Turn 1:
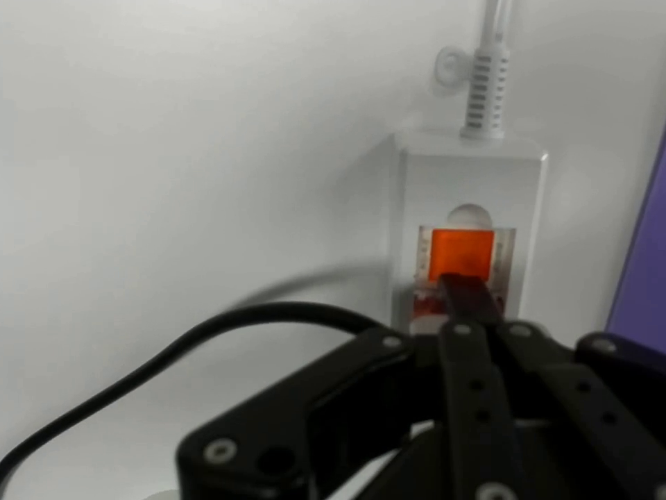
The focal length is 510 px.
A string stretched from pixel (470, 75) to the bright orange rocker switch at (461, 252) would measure 59 mm.
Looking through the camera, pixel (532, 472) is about 81 mm away.
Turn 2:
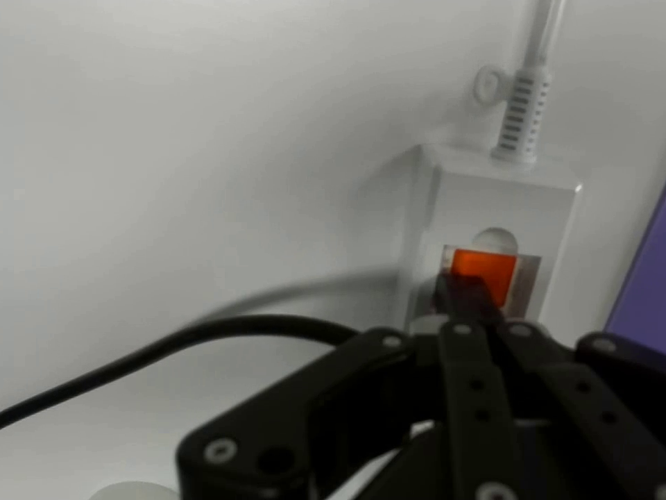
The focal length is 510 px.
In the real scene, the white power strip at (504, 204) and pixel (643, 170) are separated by 78 mm, point to point.
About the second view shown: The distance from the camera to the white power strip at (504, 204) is 150 mm.
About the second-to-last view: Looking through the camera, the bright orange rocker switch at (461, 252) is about 163 mm away.
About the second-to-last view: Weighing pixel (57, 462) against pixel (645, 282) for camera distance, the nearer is pixel (645, 282).
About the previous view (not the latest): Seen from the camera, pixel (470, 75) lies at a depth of 166 mm.
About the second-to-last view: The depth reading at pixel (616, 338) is 117 mm.
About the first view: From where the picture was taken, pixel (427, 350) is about 126 mm away.
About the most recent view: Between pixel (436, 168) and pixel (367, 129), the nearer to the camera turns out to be pixel (436, 168).
